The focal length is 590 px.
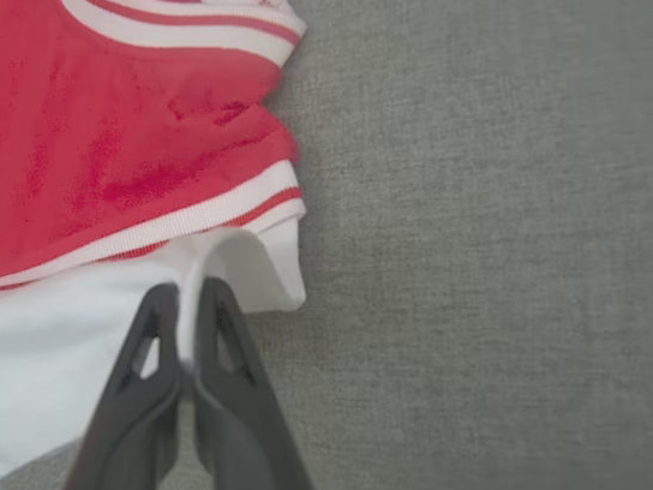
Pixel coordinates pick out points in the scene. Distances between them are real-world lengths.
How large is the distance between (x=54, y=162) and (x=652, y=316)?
16.9cm

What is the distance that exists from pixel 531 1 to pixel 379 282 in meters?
0.082

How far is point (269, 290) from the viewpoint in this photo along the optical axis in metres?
0.161

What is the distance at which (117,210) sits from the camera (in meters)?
0.178

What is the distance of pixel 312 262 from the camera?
0.548 feet

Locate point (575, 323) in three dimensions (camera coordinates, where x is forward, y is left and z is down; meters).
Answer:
(0.152, -0.055, 0.017)

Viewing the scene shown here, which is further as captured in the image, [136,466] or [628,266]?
[628,266]

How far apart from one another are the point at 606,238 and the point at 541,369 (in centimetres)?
3.3

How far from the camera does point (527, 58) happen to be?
0.162 metres

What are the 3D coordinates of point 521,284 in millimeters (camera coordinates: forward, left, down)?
(156, -45, 9)

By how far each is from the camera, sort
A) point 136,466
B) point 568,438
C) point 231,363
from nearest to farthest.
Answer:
point 136,466 < point 231,363 < point 568,438

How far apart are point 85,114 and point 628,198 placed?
0.153 m

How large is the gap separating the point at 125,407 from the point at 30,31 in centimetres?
18.1

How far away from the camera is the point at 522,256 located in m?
0.156

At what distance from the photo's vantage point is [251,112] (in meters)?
0.170

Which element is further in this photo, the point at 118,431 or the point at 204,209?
the point at 204,209

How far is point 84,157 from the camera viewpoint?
182 millimetres

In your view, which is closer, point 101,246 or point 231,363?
point 231,363

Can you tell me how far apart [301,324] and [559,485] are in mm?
67

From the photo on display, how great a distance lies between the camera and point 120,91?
18.2cm

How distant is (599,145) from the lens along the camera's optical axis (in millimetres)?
156

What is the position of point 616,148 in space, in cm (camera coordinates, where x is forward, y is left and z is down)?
(15.5, -6.6, -2.3)

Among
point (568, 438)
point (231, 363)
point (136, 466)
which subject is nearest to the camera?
point (136, 466)
